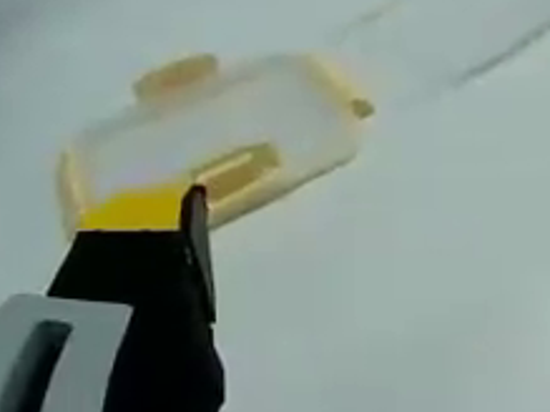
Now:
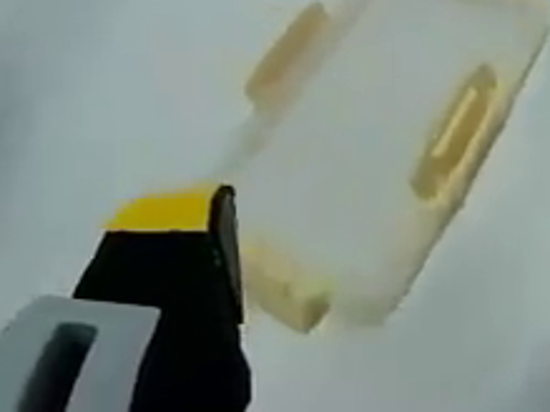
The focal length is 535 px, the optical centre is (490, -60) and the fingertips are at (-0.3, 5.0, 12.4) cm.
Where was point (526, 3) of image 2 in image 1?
[349, 130]
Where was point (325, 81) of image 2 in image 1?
[191, 111]
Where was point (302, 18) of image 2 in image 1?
[195, 59]
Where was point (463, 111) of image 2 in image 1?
[229, 164]
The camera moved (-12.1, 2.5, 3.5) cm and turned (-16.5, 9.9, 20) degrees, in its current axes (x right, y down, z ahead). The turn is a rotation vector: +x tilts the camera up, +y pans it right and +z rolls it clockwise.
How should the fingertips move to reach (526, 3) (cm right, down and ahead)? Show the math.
In image 1: (349, 130)
Lens distortion: noticeable, but triangulation still works here
Without the rotation = (349, 130) rotated by (16.5, -9.9, -20) degrees = (308, 27)
Disparity in x = 308 - 526 = -218 px
Pixels from centre = 308 - 490 = -182 px
Depth = (focal length * move right - pixels from centre * move ahead) / disparity = (535 * (-12.1) - (-182) * 3.5) / (-218) = (-6473.5 - (-637)) / (-218) = -5836.5 / (-218) = 26.8 cm
Right of the camera = (x - centre x) * depth / focal length = (526 - 490) * 26.8 / 535 = 1.8 cm
Down from the camera = (y - centre y) * depth / focal length = (3 - (-60)) * 26.8 / 535 = 3.2 cm
Offset = (right, down, depth) - fingertips = (1.8, 3.2, 26.8) - (-0.3, 5.0, 12.4) = (2.1, -1.8, 14.4) cm
If I closed now, would that point be between the fingertips? no
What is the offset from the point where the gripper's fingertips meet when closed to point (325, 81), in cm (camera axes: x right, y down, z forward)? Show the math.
In image 1: (191, 111)
Lens distortion: too large to triangulate
Estimated depth ≈ 25.4 cm
Right of the camera ≈ -8.3 cm
Down from the camera ≈ 7.1 cm
Offset = (right, down, depth) - fingertips = (-8.3, 7.1, 25.4) - (-0.3, 5.0, 12.4) = (-8.0, 2.1, 13.0) cm
If I closed now, would that point be between the fingertips? no
